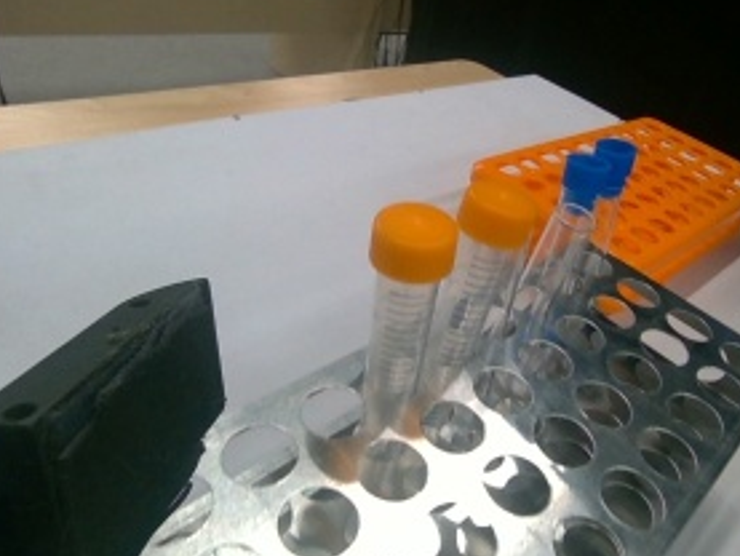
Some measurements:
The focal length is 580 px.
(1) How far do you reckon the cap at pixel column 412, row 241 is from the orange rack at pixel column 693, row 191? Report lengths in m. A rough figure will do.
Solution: ~0.33 m.
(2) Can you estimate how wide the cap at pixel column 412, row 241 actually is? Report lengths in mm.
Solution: ~20 mm.
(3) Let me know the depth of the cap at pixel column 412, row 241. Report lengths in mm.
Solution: ~136 mm.
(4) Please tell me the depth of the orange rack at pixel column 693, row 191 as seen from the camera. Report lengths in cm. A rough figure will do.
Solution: ~40 cm.
